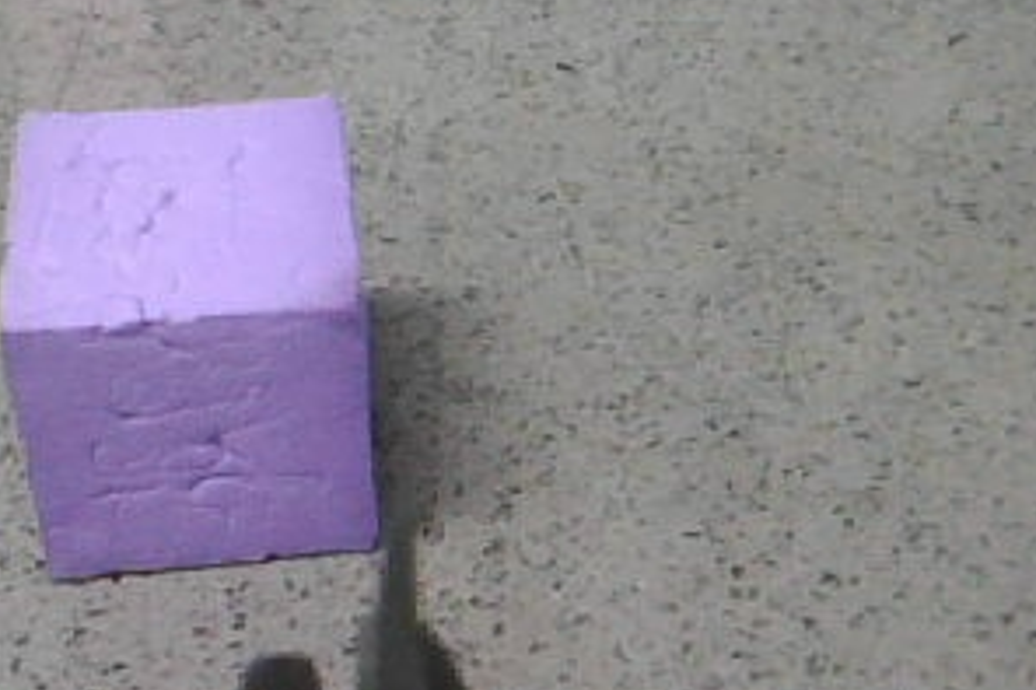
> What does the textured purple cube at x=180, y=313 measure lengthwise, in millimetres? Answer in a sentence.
Based on the photo, the length of the textured purple cube at x=180, y=313 is estimated at 80 millimetres.
